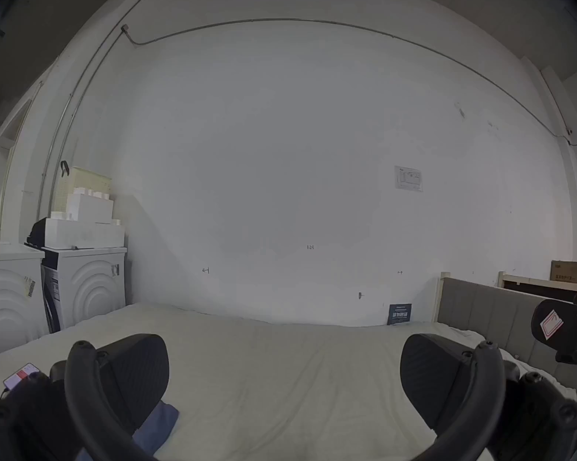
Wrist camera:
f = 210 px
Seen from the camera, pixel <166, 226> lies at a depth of 128.0 centimeters.
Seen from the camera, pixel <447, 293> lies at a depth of 106.4 centimeters.
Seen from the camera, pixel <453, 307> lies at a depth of 95.9 centimeters.
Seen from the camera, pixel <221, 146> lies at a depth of 131.7 centimeters.
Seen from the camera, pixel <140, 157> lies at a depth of 132.0 centimeters.
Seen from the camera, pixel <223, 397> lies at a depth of 46.1 centimeters.
